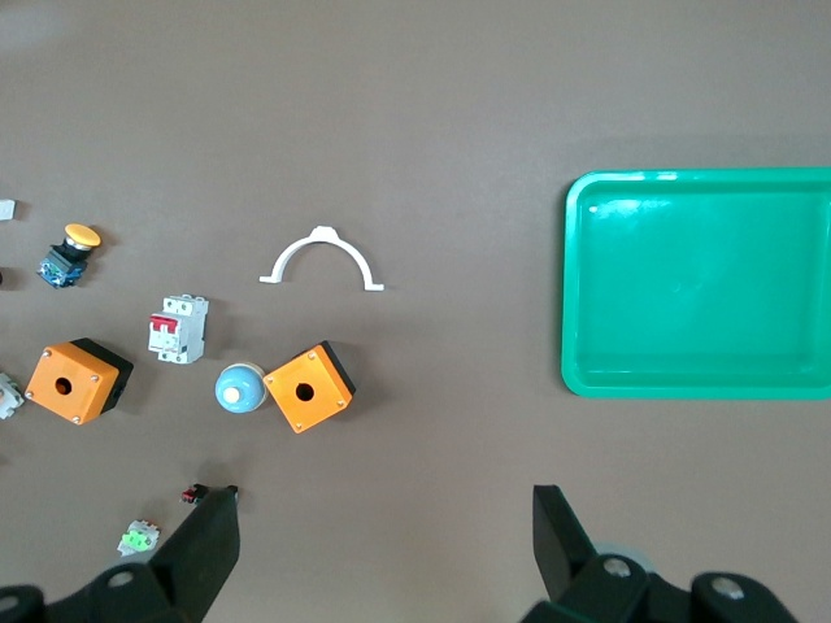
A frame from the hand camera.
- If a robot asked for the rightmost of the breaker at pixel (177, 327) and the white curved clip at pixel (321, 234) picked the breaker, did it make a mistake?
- yes
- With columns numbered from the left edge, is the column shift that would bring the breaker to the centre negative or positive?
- positive
